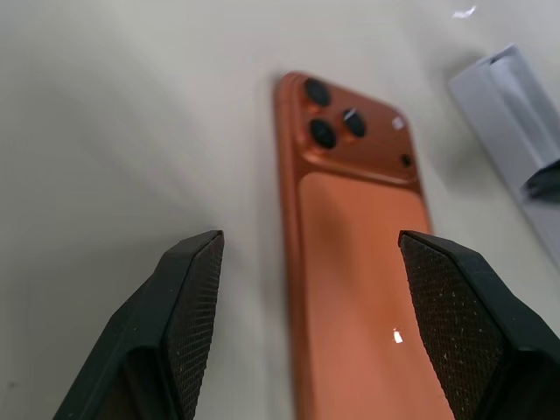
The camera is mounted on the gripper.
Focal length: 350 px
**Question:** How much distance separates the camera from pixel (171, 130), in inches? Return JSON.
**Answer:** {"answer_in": 4.4}

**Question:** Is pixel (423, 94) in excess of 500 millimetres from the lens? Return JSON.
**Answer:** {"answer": false}

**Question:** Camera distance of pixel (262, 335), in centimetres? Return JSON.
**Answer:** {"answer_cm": 10.5}

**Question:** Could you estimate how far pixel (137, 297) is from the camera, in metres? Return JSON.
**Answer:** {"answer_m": 0.066}

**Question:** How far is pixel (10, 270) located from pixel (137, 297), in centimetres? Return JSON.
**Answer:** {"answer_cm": 3.8}

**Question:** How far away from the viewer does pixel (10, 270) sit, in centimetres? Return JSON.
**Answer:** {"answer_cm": 7.9}

